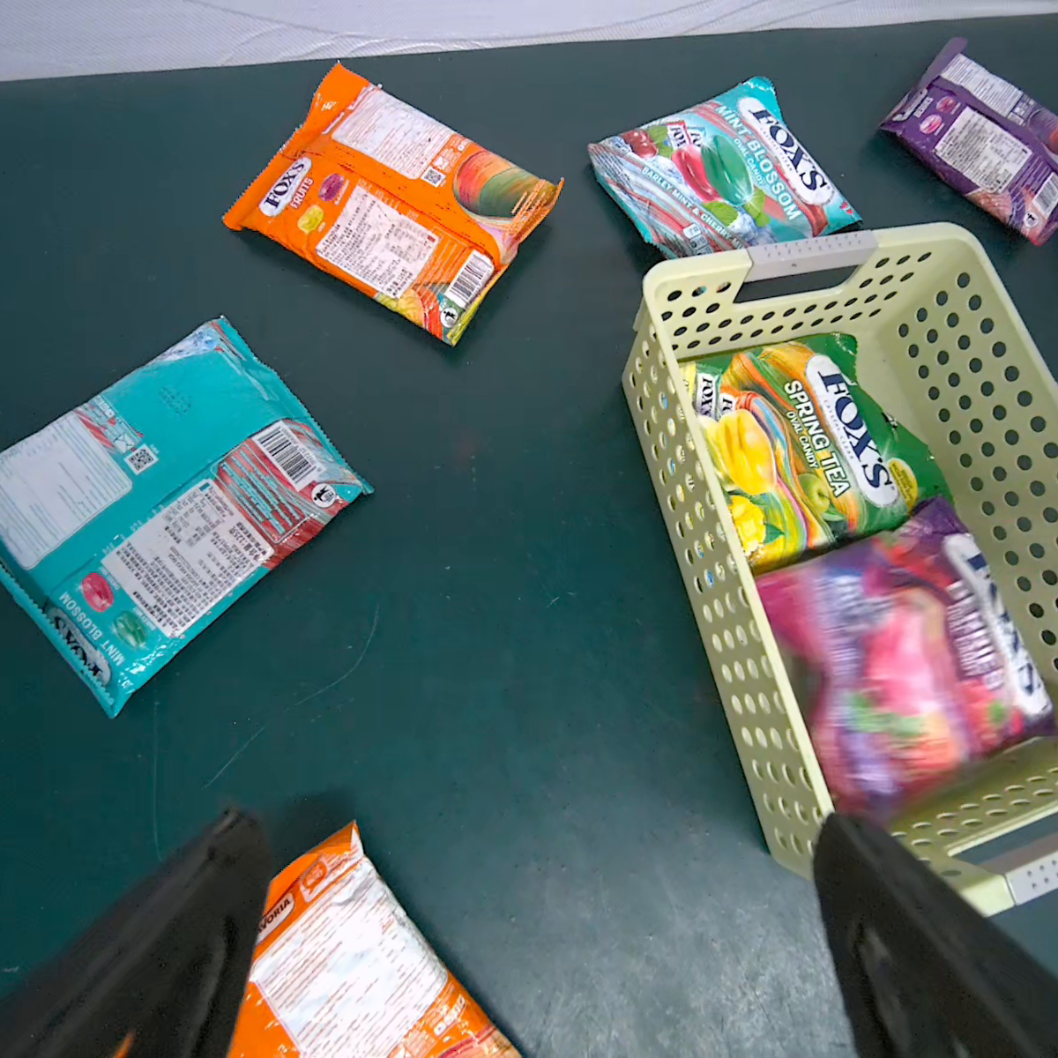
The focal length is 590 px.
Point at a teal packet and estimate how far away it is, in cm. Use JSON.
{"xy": [146, 514], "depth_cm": 28.6}
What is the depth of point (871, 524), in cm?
33.6
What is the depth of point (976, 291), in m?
0.331
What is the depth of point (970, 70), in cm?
47.9
